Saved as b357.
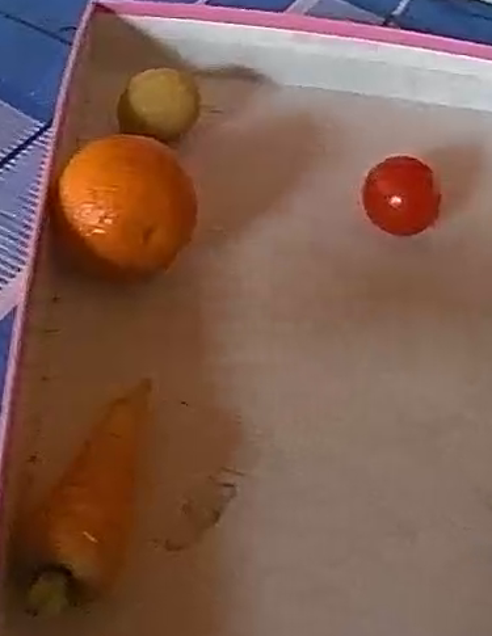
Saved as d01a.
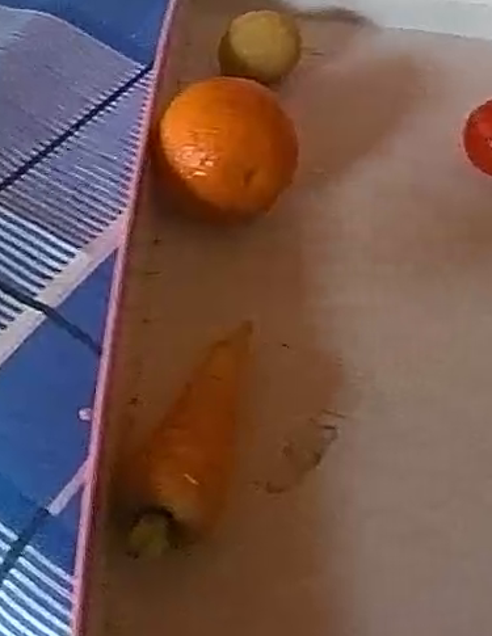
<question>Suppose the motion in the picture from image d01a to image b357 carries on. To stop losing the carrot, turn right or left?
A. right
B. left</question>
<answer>B.</answer>
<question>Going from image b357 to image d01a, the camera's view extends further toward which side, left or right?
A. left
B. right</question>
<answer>A.</answer>
